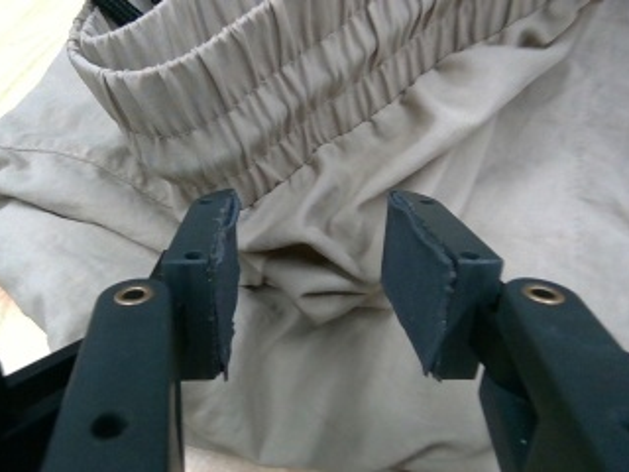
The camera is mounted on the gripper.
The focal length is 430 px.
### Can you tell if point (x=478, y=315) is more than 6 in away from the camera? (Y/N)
N

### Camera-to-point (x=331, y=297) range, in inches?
The distance between the lens and point (x=331, y=297) is 4.5 in.

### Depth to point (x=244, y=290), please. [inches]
As far as I can tell, point (x=244, y=290) is 4.9 in from the camera.

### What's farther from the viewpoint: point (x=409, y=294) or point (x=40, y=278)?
Of point (x=409, y=294) and point (x=40, y=278), the more remote from the camera is point (x=40, y=278).

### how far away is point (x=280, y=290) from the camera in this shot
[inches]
Point (x=280, y=290) appears at a camera distance of 4.9 in.

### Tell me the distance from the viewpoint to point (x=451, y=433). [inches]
Point (x=451, y=433) has a depth from the camera of 4.2 in.

